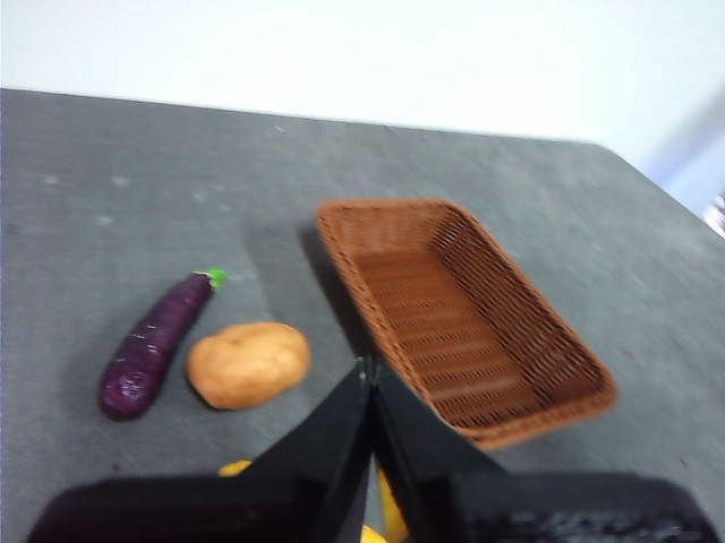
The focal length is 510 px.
axial distance tip to the tan potato: 0.198 meters
TCP lateral offset to the brown wicker basket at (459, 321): right: 0.091 meters
gripper tip distance to the dark purple eggplant: 0.273 meters
the tan potato L/R of the fingertips: left
